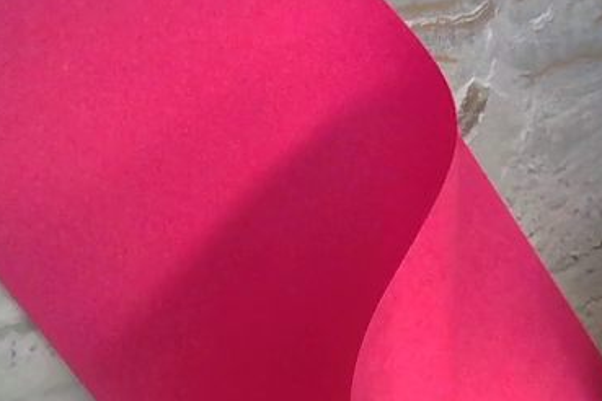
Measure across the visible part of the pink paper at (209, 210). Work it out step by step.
True size ≈ 9.8 cm
Opposite edges: (50, 340), (417, 41)
Size in the image = √((417 - 50)² + (340 - 41)²) = 473 px
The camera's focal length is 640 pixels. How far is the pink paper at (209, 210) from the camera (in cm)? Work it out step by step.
Depth = focal length · true size / size in the image = 640 · 9.8 / 473 = 13.3 cm
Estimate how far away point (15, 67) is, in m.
0.12
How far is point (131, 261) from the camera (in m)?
0.12
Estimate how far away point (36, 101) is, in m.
0.12
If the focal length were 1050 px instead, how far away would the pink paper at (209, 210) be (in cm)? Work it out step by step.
Depth = focal length · true size / size in the image = 1050 · 9.8 / 473 = 21.8 cm
